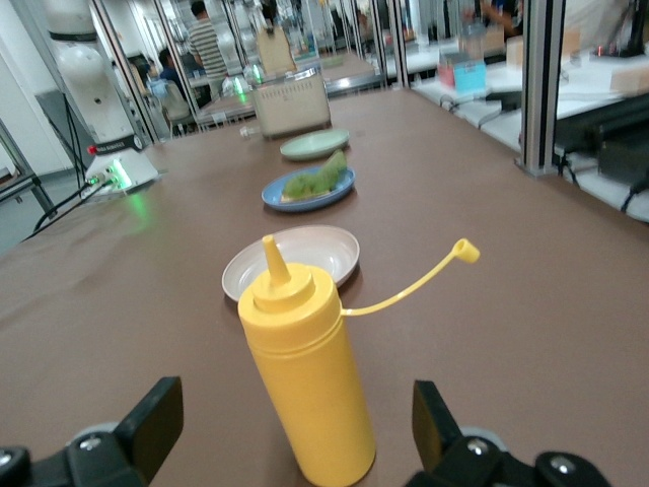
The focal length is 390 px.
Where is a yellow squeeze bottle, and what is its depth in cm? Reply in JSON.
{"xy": [289, 309], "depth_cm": 21.8}
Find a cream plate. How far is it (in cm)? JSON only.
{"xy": [296, 149], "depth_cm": 113.0}
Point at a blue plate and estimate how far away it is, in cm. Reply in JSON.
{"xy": [271, 195], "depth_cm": 82.1}
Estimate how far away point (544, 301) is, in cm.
41.3
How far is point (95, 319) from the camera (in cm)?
57.1
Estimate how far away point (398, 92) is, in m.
1.613
